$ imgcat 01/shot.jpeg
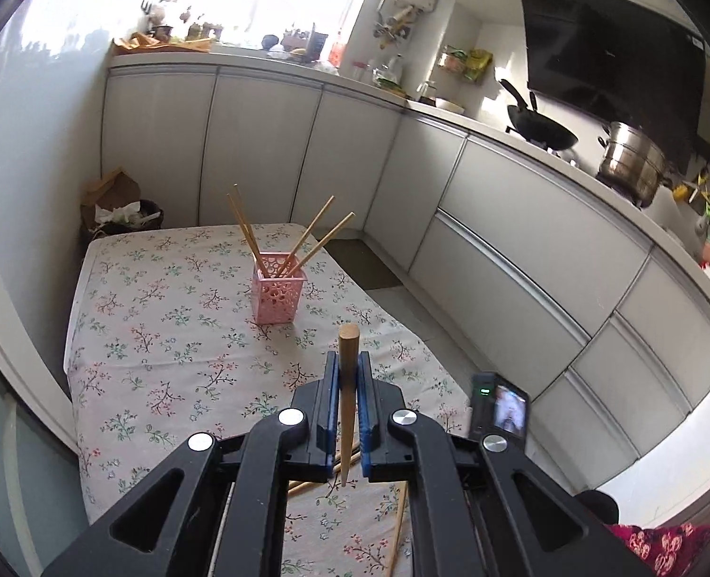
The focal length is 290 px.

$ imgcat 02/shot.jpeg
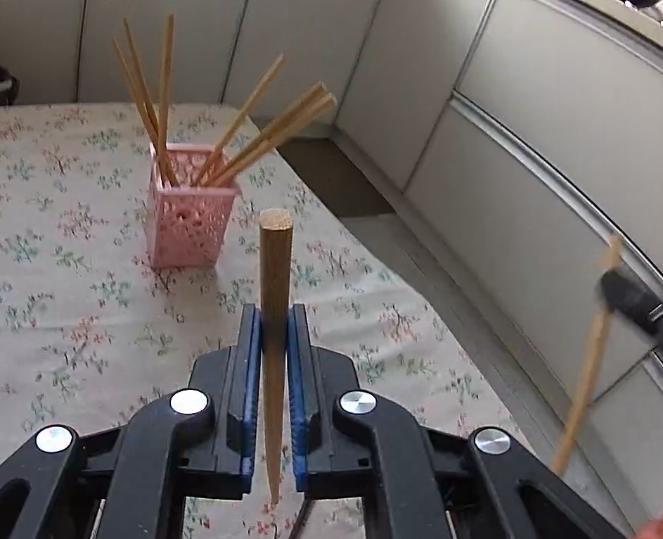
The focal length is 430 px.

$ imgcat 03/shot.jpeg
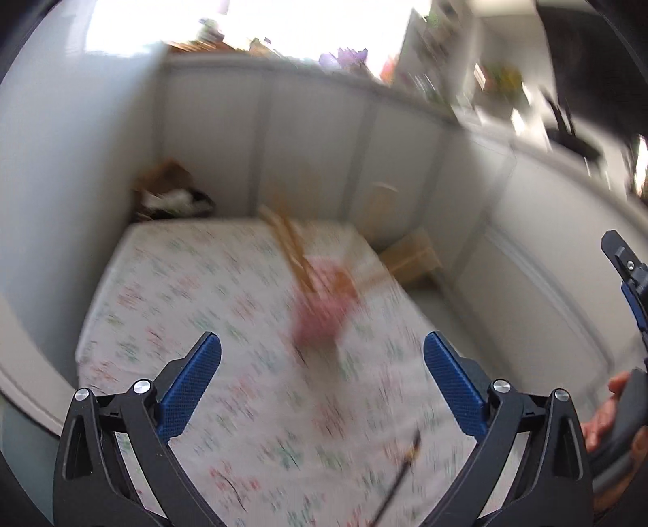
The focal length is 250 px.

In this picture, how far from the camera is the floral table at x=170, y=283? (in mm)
384

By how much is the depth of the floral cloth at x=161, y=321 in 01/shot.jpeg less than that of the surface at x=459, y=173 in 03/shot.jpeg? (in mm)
500

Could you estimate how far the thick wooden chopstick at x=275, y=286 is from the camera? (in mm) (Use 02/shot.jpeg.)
110

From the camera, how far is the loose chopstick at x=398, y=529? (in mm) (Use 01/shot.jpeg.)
257

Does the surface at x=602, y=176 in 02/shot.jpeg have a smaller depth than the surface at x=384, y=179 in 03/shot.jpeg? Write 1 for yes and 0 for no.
1

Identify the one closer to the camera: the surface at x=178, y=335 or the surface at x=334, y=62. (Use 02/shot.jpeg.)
surface at x=178, y=335

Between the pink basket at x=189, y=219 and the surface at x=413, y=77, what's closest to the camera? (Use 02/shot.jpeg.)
pink basket at x=189, y=219

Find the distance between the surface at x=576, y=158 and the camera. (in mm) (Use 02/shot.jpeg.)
740

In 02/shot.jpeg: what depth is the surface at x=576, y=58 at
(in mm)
684

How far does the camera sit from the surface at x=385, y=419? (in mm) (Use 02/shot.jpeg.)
78

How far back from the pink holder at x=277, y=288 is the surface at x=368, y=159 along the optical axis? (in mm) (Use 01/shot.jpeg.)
772

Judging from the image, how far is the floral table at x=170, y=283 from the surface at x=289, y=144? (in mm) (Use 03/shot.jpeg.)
683

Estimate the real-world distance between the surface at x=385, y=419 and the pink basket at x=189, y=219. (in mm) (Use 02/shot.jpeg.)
335

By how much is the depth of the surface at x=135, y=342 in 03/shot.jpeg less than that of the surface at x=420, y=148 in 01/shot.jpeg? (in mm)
807

